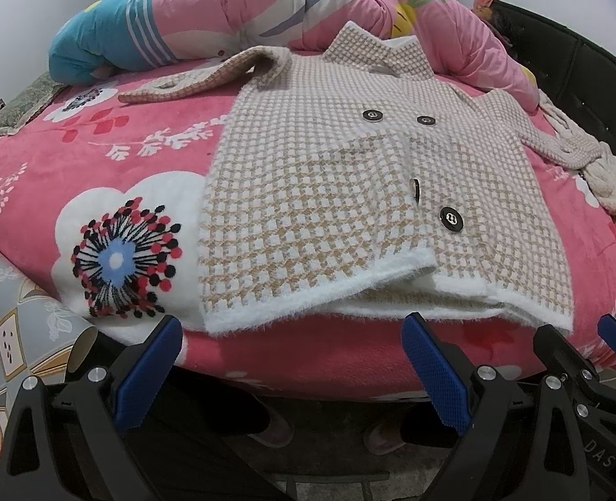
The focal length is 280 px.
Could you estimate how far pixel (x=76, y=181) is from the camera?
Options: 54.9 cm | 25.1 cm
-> 25.1 cm
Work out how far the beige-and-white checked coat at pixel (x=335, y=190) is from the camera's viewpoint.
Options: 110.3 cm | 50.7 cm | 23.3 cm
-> 23.3 cm
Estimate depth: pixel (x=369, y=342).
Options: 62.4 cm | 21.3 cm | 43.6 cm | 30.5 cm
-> 21.3 cm
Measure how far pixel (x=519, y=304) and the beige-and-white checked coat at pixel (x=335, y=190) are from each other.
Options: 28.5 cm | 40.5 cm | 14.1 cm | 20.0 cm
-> 20.0 cm
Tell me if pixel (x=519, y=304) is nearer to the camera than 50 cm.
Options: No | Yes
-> Yes
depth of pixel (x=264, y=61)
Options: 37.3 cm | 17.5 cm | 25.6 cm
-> 37.3 cm
